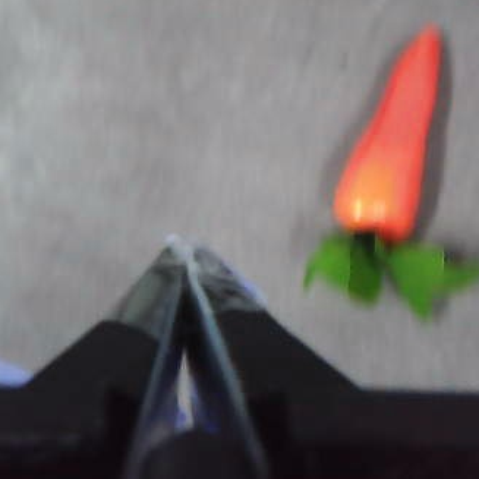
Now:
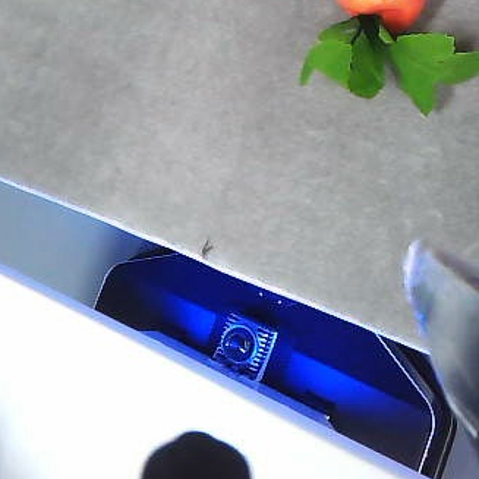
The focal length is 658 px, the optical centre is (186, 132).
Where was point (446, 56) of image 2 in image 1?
[437, 271]
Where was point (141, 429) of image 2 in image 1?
out of view
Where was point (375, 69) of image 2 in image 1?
[374, 277]
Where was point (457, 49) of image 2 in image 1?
[448, 262]
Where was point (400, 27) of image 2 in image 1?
[394, 241]
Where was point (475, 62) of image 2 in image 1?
[466, 276]
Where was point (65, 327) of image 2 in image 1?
out of view
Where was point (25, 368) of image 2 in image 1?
out of view
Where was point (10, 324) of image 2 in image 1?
out of view
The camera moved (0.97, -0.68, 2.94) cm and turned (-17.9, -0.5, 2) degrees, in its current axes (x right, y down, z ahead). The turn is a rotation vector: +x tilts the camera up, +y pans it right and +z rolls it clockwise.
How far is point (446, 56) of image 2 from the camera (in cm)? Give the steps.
Match in image 1: (437, 271)
Lens distortion: small
Without the rotation = (437, 271) rotated by (17.9, 0.5, -2) degrees = (441, 54)
Shift in x = 441 − 446 = -5 px, too small to triangulate
Depth ≈ 28.4 cm
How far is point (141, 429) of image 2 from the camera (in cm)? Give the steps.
Match in image 1: out of view, so can't triangulate
Depth ≈ 33.4 cm
